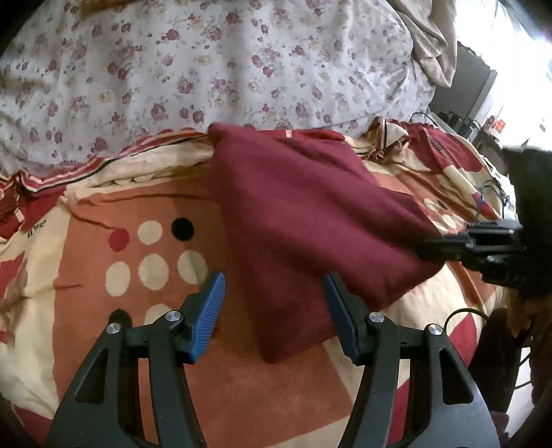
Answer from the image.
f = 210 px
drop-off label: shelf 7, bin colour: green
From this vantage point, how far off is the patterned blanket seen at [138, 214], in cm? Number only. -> 21.6
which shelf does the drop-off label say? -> it says shelf 7.
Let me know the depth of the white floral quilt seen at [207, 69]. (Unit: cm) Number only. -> 27.0
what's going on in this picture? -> a maroon piece of fabric is lying on a bed with patterned covers, with gripper fingers in front and a black robot arm reaching in from the right.
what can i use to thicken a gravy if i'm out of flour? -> cornstarch mixed with cold water
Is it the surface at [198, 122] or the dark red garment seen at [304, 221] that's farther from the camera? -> surface at [198, 122]
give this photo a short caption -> robot handling cloth on a bed
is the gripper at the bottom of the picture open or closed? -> it's open, with a wide gap between its fingers.
